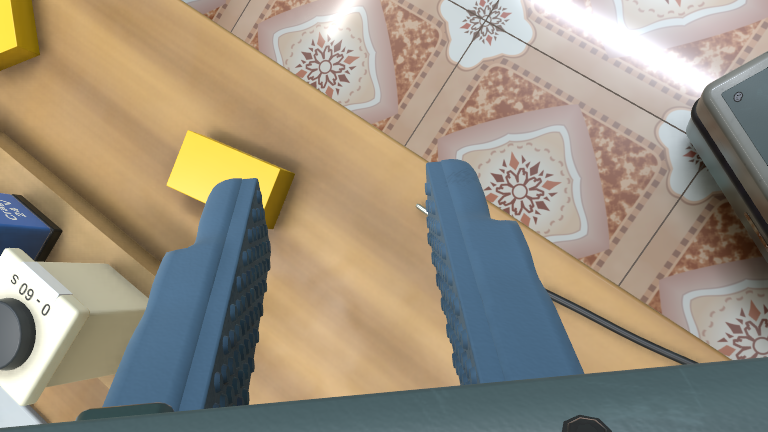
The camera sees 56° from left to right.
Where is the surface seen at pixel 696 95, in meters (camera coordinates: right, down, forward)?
(0.456, -0.176, 1.049)

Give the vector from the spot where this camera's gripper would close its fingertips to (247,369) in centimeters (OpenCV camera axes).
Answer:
(-1.5, 2.8, -4.0)

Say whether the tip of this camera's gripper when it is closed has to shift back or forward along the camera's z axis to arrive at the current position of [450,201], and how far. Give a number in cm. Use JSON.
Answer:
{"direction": "back", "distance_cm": 2.2}

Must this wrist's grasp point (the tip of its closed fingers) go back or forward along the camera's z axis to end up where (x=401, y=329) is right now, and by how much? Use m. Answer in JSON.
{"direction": "forward", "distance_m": 0.169}

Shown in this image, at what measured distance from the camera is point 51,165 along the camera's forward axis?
15.93 inches

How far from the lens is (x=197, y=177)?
0.354 meters

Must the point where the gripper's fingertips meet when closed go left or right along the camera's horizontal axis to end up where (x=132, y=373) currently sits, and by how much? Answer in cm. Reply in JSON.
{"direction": "left", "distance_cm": 2.7}

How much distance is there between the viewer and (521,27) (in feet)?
3.736

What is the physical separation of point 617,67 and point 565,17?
11.4 centimetres

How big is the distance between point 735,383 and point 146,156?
35.4cm

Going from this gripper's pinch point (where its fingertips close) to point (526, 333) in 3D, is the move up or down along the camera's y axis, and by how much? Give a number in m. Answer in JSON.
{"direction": "down", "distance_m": 0.019}

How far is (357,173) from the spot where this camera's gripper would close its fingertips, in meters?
0.184

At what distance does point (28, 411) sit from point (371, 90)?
2.941ft

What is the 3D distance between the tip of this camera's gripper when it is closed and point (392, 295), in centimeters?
17.7

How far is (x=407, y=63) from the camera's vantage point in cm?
119.4

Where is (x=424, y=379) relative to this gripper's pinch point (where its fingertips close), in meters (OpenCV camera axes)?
(0.027, 0.076, 0.164)

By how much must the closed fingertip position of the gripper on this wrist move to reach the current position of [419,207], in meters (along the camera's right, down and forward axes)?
(0.025, -0.002, 0.167)

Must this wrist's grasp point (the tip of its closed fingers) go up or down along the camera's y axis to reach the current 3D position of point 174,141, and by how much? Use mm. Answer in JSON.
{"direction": "up", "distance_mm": 38}

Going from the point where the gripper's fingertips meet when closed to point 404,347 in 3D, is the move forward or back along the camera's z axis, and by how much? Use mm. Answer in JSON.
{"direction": "forward", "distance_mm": 168}

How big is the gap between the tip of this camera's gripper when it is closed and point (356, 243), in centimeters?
18.1
